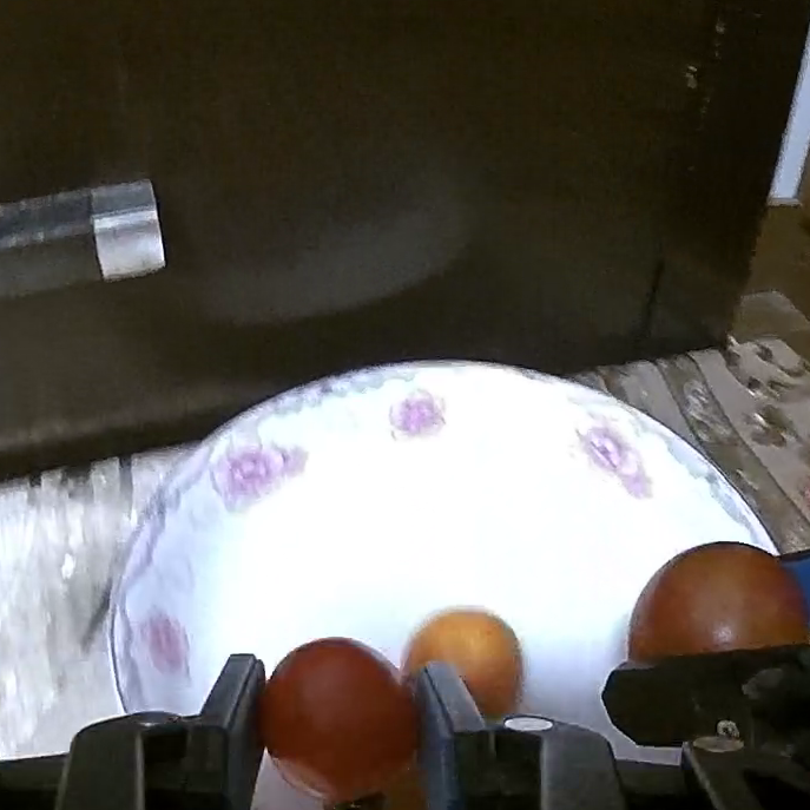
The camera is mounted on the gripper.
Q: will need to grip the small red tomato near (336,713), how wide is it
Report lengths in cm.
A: 2.5 cm.
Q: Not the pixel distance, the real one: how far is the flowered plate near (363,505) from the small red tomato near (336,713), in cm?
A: 13.7 cm.
